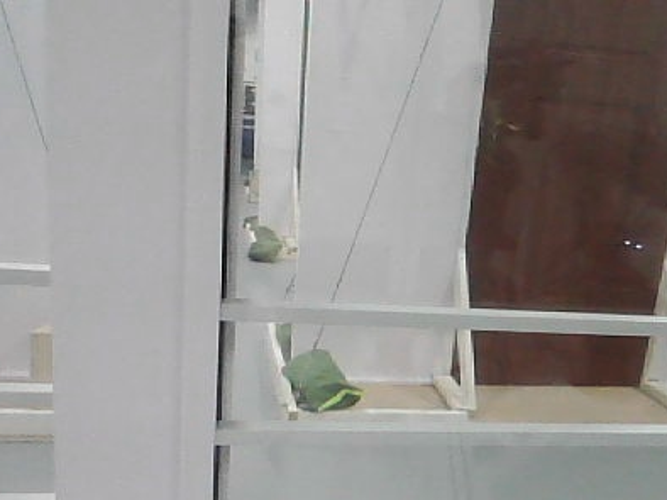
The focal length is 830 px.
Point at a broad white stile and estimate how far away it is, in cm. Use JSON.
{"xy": [136, 339], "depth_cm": 41.9}
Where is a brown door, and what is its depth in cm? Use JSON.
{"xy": [595, 168], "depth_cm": 47.4}
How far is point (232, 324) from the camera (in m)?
0.436
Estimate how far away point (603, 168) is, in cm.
47.5
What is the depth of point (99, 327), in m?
0.414
